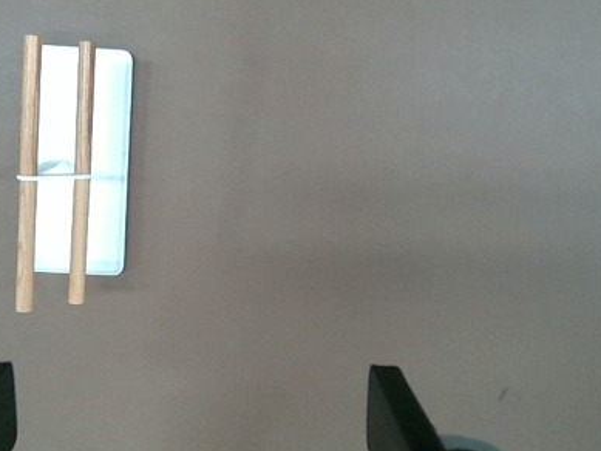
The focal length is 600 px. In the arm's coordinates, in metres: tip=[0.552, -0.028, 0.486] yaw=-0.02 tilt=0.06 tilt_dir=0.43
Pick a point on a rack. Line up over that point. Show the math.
Rack: at (81, 169)
Spot straight below the gripper: (196, 204)
Offset right in the image ≈ -0.104 m
Offset up in the image ≈ 0.046 m
Image right, in the arm's axes = (cos(yaw), sin(yaw)) = (cos(-0.02), sin(-0.02)) = (1.000, -0.020)
Image up, in the arm's axes = (-sin(yaw), cos(yaw)) = (0.020, 1.000)
Move = offset right × image right + offset up × image up = -0.104 × (1.000, -0.020) + 0.046 × (0.020, 1.000) = (-0.103, 0.048) m
Target = tip + move = (0.552, -0.028) + (-0.103, 0.048) = (0.449, 0.020) m
Length of the move = √((-0.103)² + 0.048²) = 0.114 m
Lined up already (within 0.02 m)? 0.114 ≥ 0.02, so no
